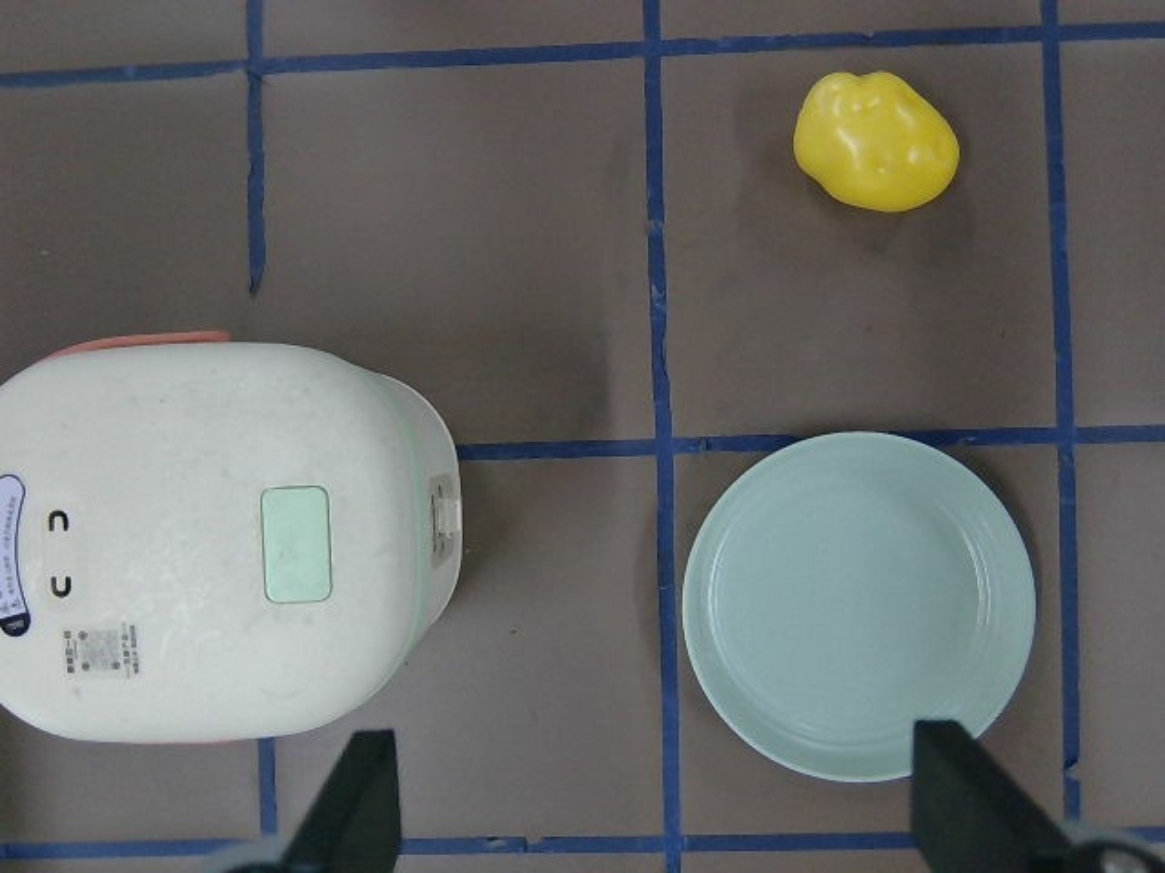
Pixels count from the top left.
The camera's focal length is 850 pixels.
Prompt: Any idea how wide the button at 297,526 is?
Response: 2.6 centimeters.

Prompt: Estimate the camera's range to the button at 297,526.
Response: 32.8 centimeters.

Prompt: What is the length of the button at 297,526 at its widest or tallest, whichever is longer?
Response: 4.4 centimeters.

